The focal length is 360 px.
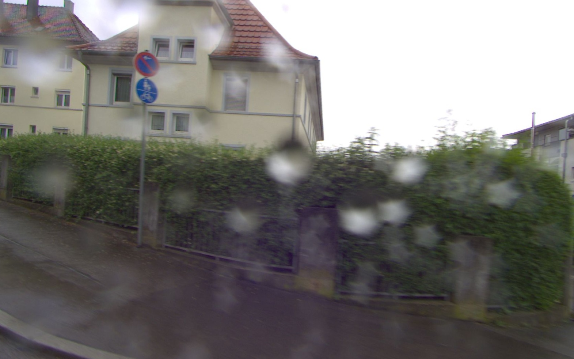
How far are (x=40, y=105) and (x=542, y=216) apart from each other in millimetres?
32513

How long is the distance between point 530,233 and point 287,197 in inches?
145

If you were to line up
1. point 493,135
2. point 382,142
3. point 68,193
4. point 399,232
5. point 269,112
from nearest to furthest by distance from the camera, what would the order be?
point 399,232 < point 382,142 < point 493,135 < point 68,193 < point 269,112

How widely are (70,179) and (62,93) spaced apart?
24.5m

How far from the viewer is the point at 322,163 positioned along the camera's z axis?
5.13 meters

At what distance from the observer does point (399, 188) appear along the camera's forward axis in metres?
4.84

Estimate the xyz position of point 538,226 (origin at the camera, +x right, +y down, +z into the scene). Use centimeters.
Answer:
(381, 68, 528)

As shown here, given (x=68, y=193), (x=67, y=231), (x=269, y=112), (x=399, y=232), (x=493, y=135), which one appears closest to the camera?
(x=399, y=232)

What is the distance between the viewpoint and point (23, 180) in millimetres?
9567

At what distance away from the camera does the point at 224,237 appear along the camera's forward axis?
17.9 feet

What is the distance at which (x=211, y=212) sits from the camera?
18.4 feet

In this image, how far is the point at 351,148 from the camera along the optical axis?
19.3ft

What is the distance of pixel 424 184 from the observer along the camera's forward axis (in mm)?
4875

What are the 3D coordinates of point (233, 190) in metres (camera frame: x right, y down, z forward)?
(-0.79, 0.15, 5.38)

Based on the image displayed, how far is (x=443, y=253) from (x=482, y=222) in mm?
719

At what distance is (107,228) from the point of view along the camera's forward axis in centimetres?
701

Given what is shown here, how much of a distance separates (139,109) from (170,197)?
9083 mm

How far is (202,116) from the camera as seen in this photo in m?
13.7

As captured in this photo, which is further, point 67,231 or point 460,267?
point 67,231

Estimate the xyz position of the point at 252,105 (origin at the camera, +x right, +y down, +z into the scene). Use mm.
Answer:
(-1323, -2767, 14132)

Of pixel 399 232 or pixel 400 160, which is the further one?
pixel 400 160

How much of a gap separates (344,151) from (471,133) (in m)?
2.06

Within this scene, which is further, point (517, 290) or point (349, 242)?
point (517, 290)
